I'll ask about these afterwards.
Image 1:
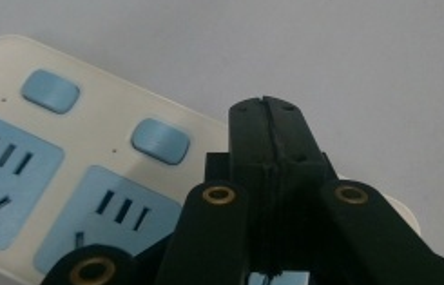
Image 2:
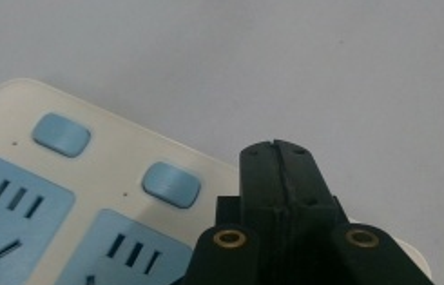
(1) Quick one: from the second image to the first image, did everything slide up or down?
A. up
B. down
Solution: A.
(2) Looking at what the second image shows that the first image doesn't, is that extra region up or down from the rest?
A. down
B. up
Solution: B.
